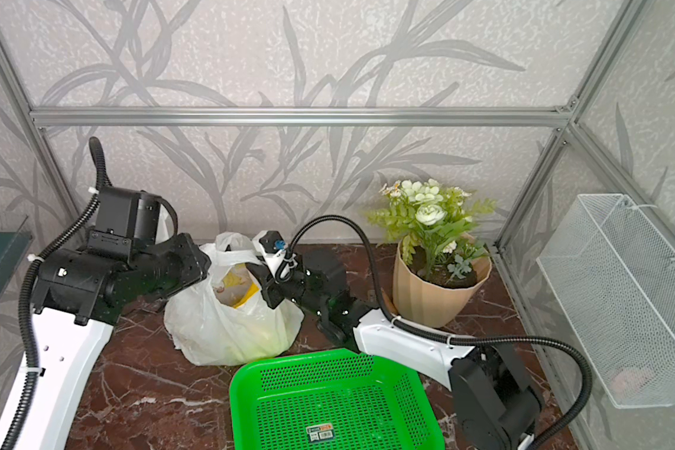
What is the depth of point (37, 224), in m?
1.03
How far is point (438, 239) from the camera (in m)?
0.92
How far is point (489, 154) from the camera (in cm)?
106.5
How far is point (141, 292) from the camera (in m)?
0.53
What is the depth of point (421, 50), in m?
0.88
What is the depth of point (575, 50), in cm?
87.0
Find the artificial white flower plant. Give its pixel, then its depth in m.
(431, 221), 0.857 m
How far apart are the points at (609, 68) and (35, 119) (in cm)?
119.5
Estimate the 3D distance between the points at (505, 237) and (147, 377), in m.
1.03
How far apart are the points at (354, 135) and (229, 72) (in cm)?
31.9
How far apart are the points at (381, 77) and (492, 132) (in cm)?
31.2
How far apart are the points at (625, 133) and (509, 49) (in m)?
0.28
